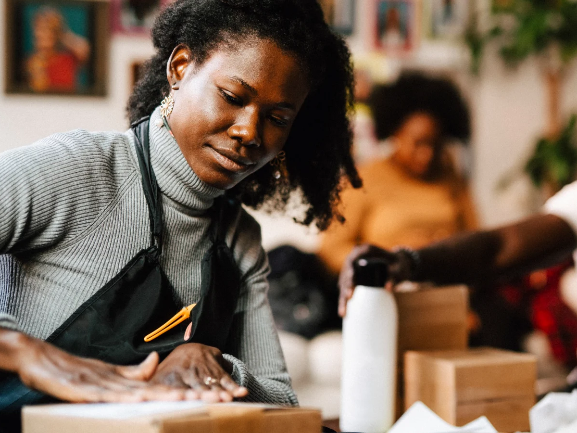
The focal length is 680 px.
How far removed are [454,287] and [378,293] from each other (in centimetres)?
21

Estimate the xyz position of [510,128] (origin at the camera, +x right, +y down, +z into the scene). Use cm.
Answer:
(118, -46, 361)

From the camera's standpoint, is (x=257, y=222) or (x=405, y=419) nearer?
(x=405, y=419)

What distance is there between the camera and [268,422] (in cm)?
64

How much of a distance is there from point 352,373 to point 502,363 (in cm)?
25

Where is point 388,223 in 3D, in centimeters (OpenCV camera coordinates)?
(41, 3, 280)

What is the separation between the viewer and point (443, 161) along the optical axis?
309cm

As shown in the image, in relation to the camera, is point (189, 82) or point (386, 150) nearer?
point (189, 82)

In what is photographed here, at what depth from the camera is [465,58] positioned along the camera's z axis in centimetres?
354

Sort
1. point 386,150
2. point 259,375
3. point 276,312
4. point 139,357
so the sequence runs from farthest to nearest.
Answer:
point 386,150
point 276,312
point 259,375
point 139,357

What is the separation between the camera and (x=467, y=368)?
3.51ft

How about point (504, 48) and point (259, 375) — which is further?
point (504, 48)

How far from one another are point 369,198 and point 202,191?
1924mm

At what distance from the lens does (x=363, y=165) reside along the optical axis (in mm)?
3158

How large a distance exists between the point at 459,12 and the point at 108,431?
337 centimetres

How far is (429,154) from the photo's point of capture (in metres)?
3.00

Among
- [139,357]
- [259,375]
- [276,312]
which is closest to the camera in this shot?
[139,357]

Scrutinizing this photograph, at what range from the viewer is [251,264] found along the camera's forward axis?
107 cm

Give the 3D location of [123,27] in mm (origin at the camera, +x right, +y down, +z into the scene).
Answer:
(-720, -825, 2942)

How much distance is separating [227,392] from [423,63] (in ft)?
9.77

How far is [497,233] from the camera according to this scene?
1594 mm

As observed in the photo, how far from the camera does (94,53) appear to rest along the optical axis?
9.48 ft

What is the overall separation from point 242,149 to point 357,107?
2.38 m
